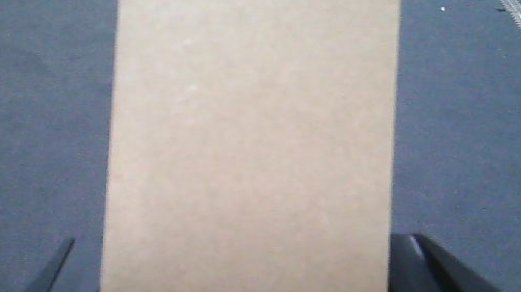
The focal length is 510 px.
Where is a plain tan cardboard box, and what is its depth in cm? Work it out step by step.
Pixel: (252, 158)
Opposite edges: (111, 141), (392, 153)
Apparent span = sqrt((392 - 111)^2 + (153 - 141)^2) = 281 px
True span ≈ 4.7 cm
Distance = focal length * true span / apparent span = 510 * 4.7 / 281 = 8.5 cm
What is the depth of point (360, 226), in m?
0.084
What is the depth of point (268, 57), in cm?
8.5
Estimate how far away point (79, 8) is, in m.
0.858
